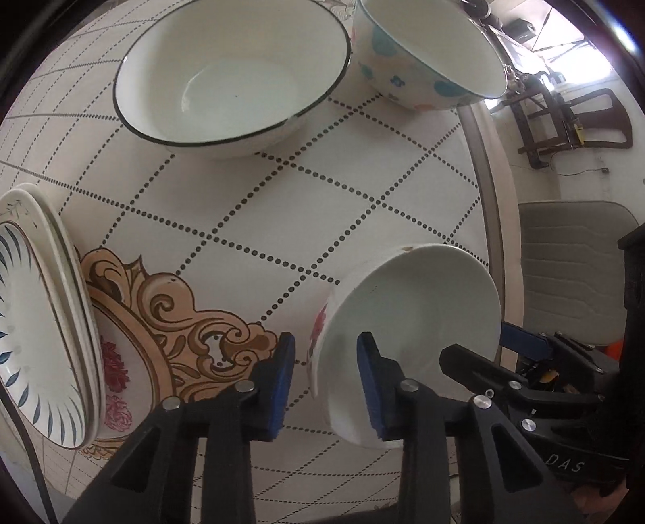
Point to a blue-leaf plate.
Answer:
(36, 323)

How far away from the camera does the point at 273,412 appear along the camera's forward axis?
0.071m

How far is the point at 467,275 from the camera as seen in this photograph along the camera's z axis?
0.119 m

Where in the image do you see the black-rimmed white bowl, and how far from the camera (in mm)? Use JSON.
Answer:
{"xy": [230, 77], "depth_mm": 117}

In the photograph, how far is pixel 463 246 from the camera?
0.556 ft

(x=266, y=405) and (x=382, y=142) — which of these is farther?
(x=382, y=142)

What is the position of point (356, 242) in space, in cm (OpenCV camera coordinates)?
(2.0, -1.9, 15.0)

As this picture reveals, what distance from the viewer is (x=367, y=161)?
14.5cm

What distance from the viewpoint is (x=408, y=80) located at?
0.328 feet

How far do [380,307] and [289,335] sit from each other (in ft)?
0.216

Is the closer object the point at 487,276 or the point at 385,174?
the point at 487,276

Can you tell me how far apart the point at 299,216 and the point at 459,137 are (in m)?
0.150

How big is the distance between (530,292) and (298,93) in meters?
0.761

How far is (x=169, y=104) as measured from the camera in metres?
0.111

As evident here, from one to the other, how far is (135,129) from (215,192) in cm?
6.6

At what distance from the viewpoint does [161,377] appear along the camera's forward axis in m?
0.131

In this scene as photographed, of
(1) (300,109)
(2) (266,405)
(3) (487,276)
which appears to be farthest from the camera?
(1) (300,109)

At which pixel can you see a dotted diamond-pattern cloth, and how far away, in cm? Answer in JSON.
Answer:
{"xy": [282, 210], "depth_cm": 13.8}

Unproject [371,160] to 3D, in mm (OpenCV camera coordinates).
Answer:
(31, -73, 146)

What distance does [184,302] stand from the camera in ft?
0.429
